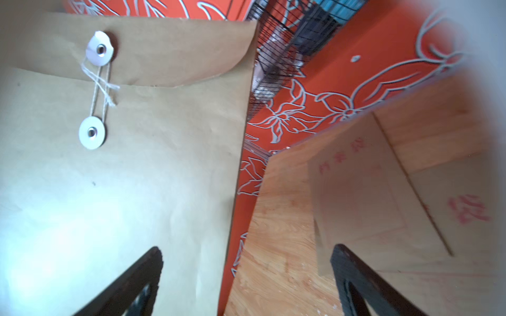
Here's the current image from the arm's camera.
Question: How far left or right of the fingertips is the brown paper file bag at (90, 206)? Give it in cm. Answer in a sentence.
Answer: For the fingers to line up with the brown paper file bag at (90, 206), the hand should shift 15.1 cm left.

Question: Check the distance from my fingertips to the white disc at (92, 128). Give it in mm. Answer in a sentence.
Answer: The separation between the fingertips and the white disc at (92, 128) measures 190 mm.

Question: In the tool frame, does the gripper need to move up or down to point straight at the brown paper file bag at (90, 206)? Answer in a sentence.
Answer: To aim directly at the brown paper file bag at (90, 206), the end effector must shift, in its own frame, down.

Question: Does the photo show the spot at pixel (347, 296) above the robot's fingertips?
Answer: No.

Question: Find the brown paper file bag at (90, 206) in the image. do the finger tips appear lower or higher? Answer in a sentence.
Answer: The finger tips are lower in the image.

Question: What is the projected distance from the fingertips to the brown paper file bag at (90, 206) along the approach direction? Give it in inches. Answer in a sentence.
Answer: The forward distance from the fingertips along the approach axis to the brown paper file bag at (90, 206) is 2.6 in.

